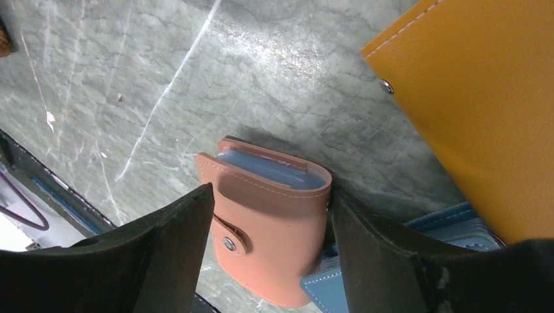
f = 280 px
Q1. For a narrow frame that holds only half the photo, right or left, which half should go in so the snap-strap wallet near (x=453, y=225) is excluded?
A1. left

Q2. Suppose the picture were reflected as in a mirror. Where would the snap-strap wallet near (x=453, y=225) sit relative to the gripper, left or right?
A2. left

